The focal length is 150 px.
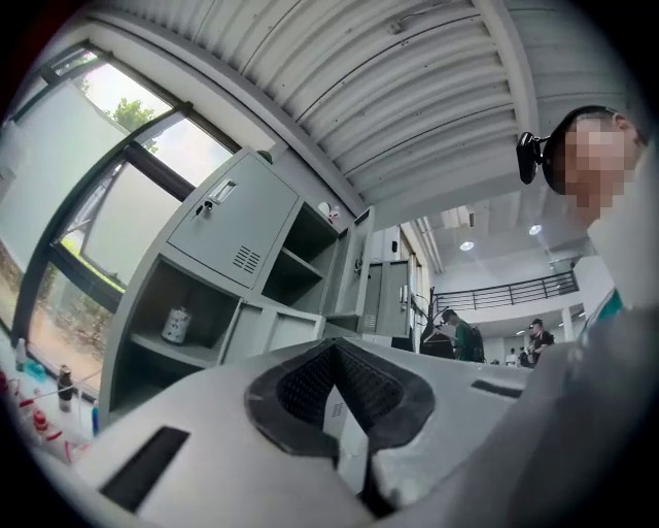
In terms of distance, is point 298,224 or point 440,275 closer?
point 298,224

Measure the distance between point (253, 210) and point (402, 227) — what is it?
15.129ft

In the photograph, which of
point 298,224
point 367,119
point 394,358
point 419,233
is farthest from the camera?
point 419,233

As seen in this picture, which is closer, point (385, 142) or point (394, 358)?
point (394, 358)

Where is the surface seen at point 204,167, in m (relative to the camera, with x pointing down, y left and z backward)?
(-0.744, 1.005, -0.918)

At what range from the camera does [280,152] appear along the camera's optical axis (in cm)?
112.1

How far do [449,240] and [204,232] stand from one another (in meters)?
6.369

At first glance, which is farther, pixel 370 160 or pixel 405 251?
pixel 405 251

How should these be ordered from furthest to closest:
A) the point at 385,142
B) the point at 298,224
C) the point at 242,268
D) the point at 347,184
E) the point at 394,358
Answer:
the point at 347,184, the point at 385,142, the point at 298,224, the point at 242,268, the point at 394,358

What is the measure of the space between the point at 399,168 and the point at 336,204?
0.752 metres

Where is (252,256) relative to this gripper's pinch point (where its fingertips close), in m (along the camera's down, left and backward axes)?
(-0.069, 0.243, -0.329)

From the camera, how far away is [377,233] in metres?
2.270

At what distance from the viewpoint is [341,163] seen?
1.476 meters

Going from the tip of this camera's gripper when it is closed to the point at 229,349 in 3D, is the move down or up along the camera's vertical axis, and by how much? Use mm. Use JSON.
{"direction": "down", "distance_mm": 177}

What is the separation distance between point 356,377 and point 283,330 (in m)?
0.274

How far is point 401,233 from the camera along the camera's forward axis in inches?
173.98

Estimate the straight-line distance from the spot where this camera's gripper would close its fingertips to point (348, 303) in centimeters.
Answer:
34.9

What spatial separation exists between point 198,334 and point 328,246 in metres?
0.742

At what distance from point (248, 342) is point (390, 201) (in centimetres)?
178.9

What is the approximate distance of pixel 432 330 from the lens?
48.20 inches

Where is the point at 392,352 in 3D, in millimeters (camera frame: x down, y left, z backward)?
(52, -35, -78)

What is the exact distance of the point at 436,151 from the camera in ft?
3.580

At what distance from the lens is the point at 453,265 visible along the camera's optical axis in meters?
5.606

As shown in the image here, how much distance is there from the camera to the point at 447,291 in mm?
5338

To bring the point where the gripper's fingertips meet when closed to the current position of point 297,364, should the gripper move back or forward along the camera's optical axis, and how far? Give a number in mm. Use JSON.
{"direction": "back", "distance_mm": 40}

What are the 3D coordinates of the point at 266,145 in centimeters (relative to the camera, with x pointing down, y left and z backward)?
(-101.4, 57.0, -112.4)

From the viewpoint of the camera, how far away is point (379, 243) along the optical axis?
7.427ft
